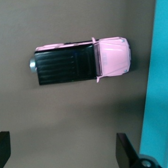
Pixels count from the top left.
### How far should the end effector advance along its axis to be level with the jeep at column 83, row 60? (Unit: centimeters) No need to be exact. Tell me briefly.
About 6 cm.

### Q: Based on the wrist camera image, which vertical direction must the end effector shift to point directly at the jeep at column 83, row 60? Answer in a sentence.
I'd say up.

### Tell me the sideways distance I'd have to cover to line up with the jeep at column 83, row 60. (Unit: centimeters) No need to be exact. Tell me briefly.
From here, 2 cm right.

